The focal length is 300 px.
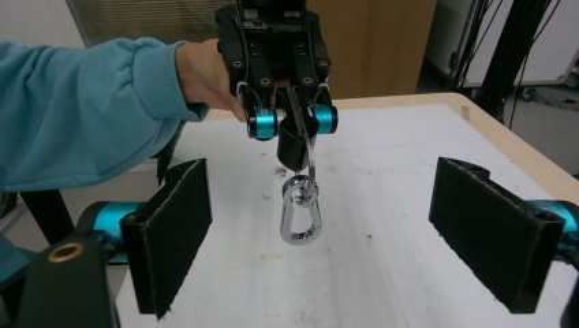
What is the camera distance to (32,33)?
4.527ft

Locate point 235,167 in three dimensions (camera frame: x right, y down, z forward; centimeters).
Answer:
(-8.1, 0.6, 44.3)

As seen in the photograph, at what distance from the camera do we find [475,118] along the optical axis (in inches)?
22.66

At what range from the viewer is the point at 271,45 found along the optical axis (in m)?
0.197

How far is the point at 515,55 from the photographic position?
1.109m

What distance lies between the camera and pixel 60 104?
11.87 inches

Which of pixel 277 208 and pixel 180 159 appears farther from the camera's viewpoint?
pixel 180 159

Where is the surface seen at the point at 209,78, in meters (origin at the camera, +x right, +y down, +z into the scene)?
(-0.065, -0.069, 0.241)

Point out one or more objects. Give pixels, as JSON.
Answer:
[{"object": "silver carabiner clip", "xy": [297, 216]}]

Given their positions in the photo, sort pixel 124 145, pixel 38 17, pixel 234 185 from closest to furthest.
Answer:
pixel 124 145
pixel 234 185
pixel 38 17

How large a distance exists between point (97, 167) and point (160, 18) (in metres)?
1.267

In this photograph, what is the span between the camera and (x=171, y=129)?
32.6 centimetres

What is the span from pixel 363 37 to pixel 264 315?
1.854 metres

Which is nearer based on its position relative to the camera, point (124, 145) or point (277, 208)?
point (124, 145)

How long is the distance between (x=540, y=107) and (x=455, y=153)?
2.143m

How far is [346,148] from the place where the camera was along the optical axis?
472 millimetres

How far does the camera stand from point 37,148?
12.34 inches

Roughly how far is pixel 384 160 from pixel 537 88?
8.023 feet
